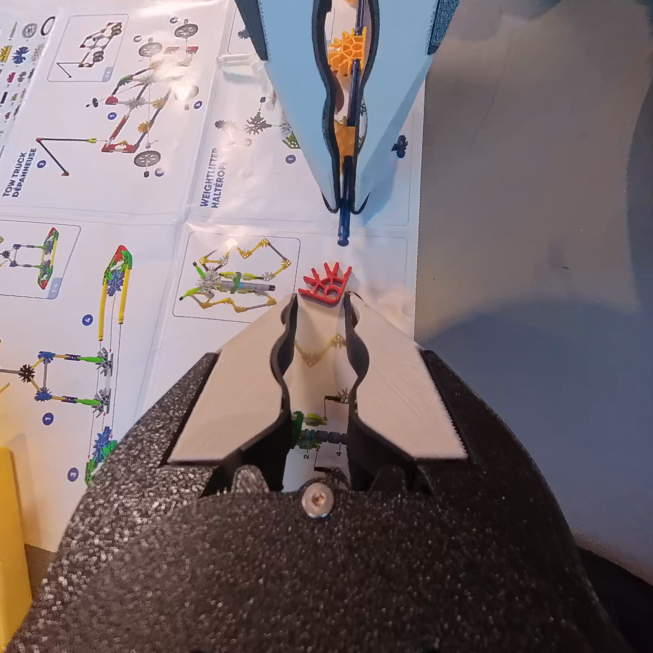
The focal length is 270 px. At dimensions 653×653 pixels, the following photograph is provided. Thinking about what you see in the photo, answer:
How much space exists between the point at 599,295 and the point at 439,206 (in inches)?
3.74

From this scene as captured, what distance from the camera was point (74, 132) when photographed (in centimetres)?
19.7

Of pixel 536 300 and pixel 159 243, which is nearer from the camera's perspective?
pixel 536 300

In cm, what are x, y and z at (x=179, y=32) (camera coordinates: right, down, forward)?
(-11.2, -22.4, 20.8)

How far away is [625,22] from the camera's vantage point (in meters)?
0.17

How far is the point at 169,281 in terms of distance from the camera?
0.547 feet

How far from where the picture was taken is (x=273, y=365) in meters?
0.09

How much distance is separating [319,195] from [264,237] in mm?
43

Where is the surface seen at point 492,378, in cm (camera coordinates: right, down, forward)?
(8.5, 2.7, 13.9)

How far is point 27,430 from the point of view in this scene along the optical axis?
0.15 meters

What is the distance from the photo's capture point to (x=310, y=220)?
16.7cm

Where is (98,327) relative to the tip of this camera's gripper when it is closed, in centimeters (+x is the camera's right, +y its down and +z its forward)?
(-13.6, 1.5, 1.1)

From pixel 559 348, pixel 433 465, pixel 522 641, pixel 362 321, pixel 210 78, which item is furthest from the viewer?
pixel 210 78

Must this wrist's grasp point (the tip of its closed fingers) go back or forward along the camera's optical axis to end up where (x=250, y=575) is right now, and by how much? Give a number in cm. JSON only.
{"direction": "back", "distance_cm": 11.0}

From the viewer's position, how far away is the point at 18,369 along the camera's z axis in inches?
6.37

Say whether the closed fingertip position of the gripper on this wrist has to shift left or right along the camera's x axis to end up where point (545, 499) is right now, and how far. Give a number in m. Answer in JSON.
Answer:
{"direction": "right", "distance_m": 0.045}

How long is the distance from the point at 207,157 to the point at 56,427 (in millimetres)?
187

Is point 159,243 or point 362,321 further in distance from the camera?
point 159,243

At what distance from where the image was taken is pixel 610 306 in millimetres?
141

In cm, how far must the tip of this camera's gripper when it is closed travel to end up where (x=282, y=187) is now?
8.2

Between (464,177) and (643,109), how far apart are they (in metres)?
0.11

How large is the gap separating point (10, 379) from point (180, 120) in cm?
19.7

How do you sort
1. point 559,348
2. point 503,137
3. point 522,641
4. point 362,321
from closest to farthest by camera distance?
point 522,641 < point 362,321 < point 559,348 < point 503,137

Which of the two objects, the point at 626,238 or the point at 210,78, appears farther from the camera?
the point at 210,78

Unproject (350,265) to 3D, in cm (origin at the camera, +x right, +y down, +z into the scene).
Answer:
(1.4, -3.6, 15.9)

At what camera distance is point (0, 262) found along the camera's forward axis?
0.18 meters

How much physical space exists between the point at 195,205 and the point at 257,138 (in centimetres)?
6.2
